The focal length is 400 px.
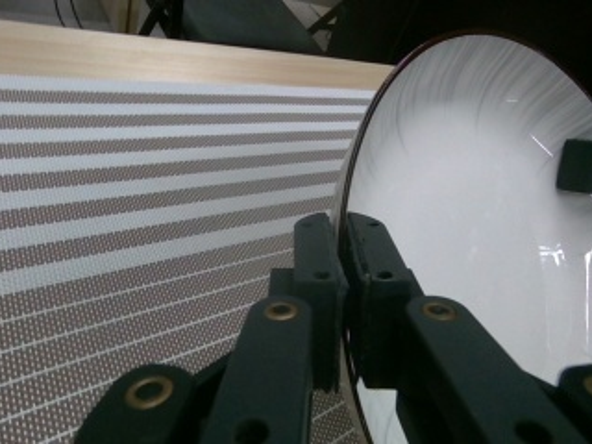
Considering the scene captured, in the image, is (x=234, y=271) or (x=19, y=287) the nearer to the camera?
(x=19, y=287)

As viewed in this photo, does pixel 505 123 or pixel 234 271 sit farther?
pixel 234 271

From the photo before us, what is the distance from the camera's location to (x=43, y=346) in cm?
16.4

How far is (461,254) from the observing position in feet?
0.555

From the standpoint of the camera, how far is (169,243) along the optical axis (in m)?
0.217

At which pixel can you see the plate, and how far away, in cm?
(498, 222), 17.9 cm

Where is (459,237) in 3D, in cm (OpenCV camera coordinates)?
(7.0, 0.7, 17.0)

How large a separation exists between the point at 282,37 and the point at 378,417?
3.188ft

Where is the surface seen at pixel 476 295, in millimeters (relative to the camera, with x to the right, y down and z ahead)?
(76, 31, 168)

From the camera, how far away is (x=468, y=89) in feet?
0.556

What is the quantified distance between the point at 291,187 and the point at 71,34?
0.197 meters

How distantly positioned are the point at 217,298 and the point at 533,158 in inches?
6.62

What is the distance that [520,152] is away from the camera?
18.4cm

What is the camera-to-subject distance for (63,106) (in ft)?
0.807

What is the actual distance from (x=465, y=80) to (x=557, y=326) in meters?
0.117

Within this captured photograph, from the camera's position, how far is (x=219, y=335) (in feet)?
0.643

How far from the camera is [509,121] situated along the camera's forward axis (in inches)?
7.13

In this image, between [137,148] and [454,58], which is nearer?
[454,58]
